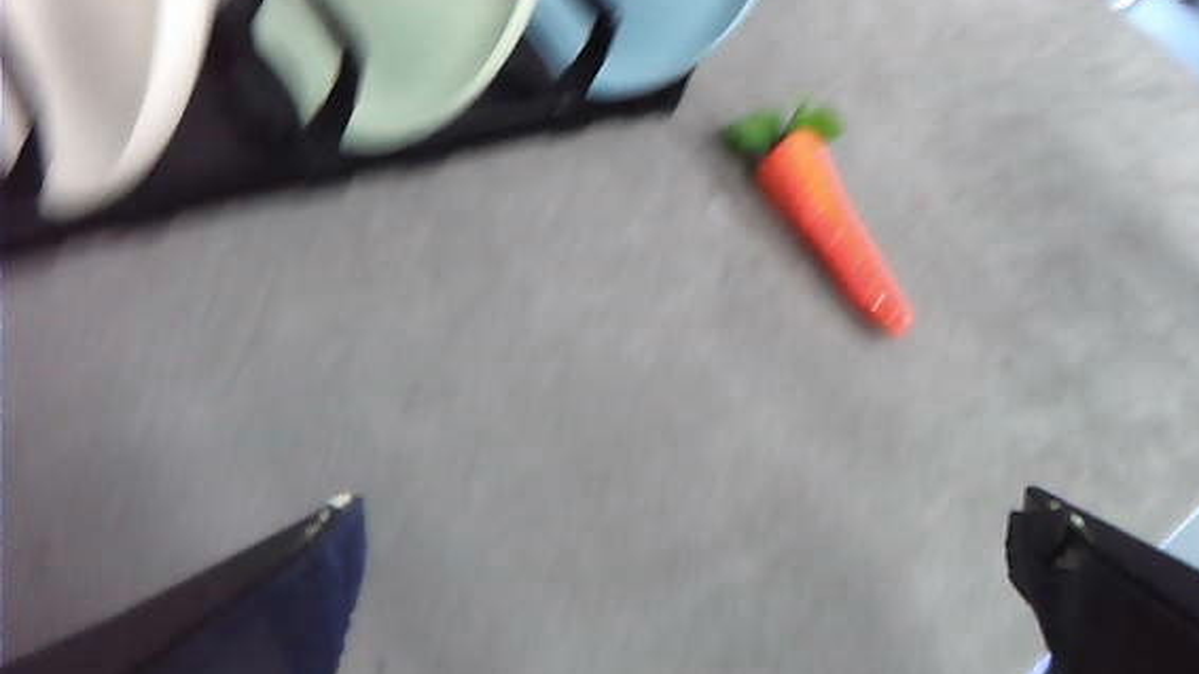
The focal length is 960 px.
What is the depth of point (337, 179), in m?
0.484
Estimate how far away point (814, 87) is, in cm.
69.6
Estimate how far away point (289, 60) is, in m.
0.491
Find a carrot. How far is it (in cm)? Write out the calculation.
Pixel: (789, 153)
Endpoints: (768, 111), (912, 308)
Size in the image = sqrt((912 - 768)^2 + (308 - 111)^2) = 244 px
Actual size: about 15.6 cm
Depth = focal length * actual size / size in the image = 960 * 15.6 / 244 = 61.4 cm
